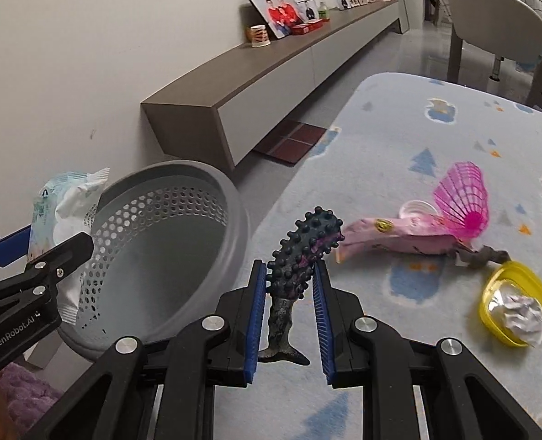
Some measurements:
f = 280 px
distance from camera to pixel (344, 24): 108.3 centimeters.
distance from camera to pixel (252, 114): 75.9 centimeters.
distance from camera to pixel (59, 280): 12.2 centimeters.
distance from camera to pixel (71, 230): 14.7 centimeters.
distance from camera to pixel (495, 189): 25.3 centimeters.
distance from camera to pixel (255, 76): 71.2 centimeters.
